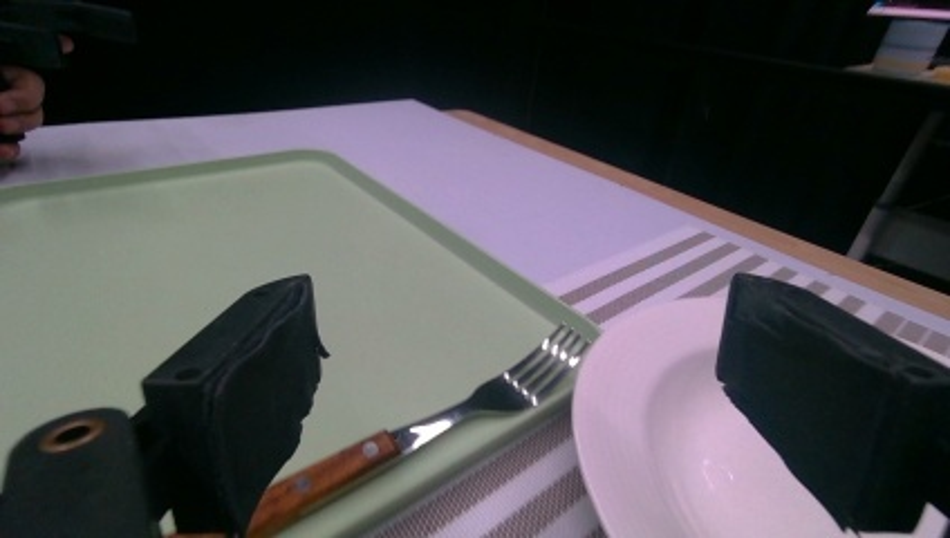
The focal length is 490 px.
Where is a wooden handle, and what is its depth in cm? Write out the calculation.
Position in the image: (294, 496)
Opposite edges: (309, 468), (328, 498)
Size in the image = √((328 - 309)² + (498 - 468)²) = 36 px
Actual size ≈ 1.3 cm
Depth = focal length · actual size / size in the image = 490 · 1.3 / 36 = 17.7 cm
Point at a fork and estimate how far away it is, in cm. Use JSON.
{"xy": [516, 391], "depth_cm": 23.0}
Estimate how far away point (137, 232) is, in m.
0.335
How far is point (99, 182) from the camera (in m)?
0.383
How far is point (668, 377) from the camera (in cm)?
21.5
